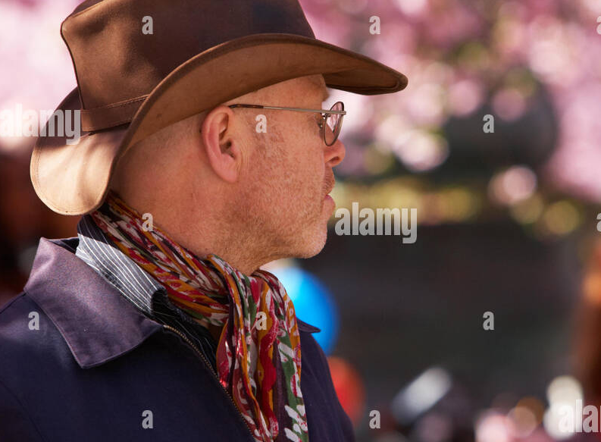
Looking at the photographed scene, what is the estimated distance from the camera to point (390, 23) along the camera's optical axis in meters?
8.22

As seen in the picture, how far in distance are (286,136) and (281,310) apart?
13.0 inches

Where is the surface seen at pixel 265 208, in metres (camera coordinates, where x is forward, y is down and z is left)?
(2.09, -0.02, 0.07)

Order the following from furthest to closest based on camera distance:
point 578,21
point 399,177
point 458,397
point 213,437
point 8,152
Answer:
point 399,177, point 578,21, point 458,397, point 8,152, point 213,437

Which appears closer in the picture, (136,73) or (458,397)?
(136,73)

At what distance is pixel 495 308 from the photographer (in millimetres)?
13117

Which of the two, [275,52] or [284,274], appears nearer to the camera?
[275,52]

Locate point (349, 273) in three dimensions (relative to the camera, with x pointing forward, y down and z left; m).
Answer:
(13.20, 0.62, -0.59)

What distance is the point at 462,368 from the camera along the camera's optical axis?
468 inches

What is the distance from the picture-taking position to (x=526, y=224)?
1244 centimetres

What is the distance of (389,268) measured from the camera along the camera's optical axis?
43.3 feet

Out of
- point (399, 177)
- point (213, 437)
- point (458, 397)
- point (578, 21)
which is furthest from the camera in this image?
point (399, 177)

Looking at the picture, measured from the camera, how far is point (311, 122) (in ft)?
7.07

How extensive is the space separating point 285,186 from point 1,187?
2.31 m

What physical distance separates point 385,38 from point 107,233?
6732mm

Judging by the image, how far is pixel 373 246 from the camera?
13203mm

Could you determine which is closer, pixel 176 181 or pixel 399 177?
pixel 176 181

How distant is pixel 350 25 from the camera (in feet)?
26.4

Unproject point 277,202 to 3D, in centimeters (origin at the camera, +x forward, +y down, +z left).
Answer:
(209, -3, 4)

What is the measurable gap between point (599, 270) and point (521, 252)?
8.85 m

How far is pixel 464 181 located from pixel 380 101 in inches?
111

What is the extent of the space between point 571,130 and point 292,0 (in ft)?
33.8

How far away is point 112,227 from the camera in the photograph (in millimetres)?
2010
